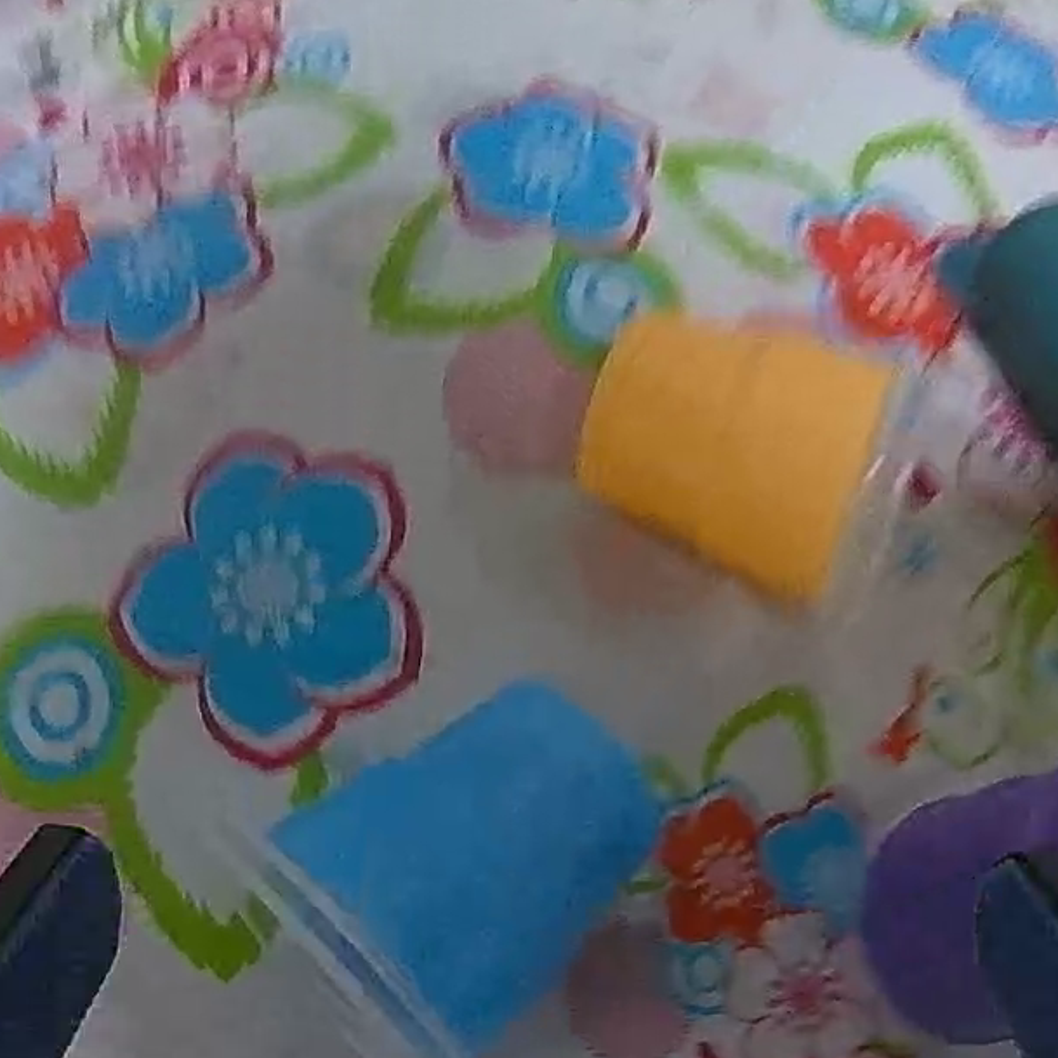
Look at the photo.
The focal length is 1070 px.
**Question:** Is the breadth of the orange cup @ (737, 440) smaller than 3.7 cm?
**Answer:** No

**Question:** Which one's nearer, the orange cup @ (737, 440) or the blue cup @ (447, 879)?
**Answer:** The blue cup

